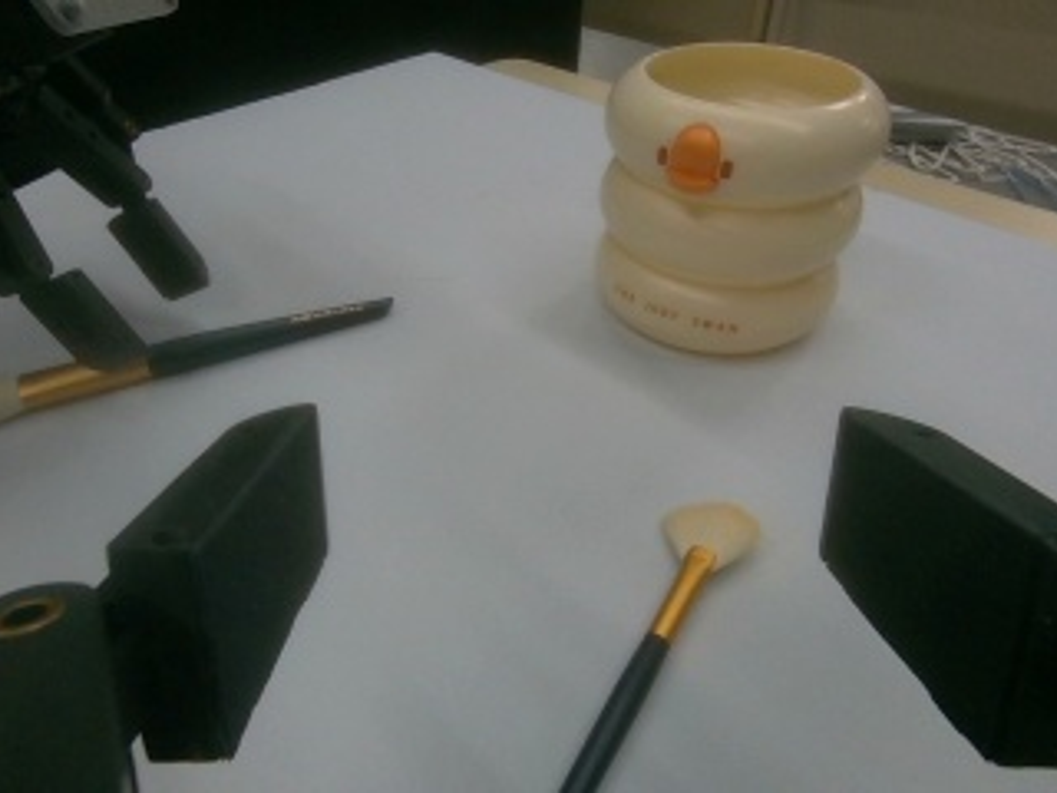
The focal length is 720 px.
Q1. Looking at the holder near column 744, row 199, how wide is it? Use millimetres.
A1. 96 mm

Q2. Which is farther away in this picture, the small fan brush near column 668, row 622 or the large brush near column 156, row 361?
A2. The large brush is farther.

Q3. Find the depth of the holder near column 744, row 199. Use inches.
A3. I'd say 9.6 in.

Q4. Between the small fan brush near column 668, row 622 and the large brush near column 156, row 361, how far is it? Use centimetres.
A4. The distance is about 21.8 cm.

